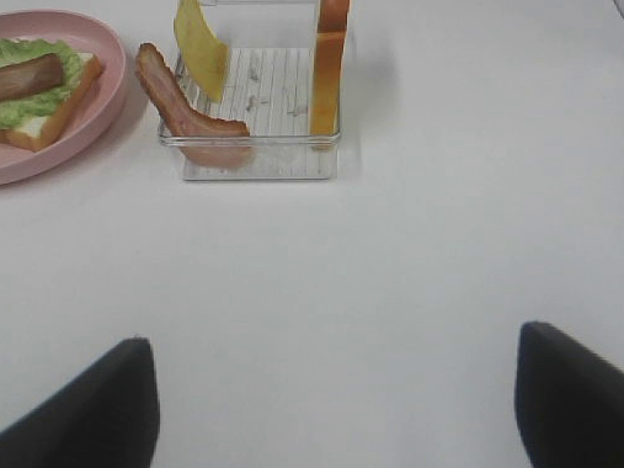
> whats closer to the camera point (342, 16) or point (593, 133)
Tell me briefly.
Point (342, 16) is the nearer one.
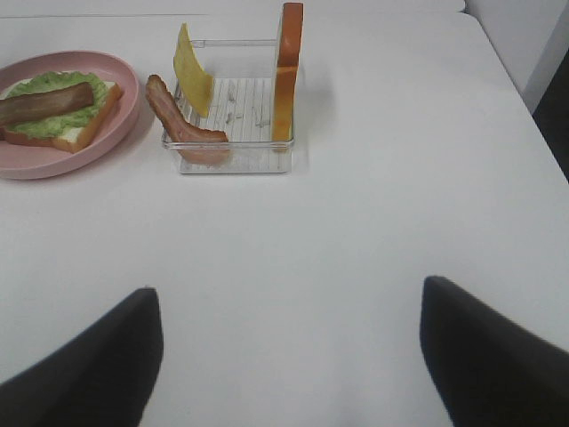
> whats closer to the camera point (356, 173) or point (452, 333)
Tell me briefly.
Point (452, 333) is the nearer one.
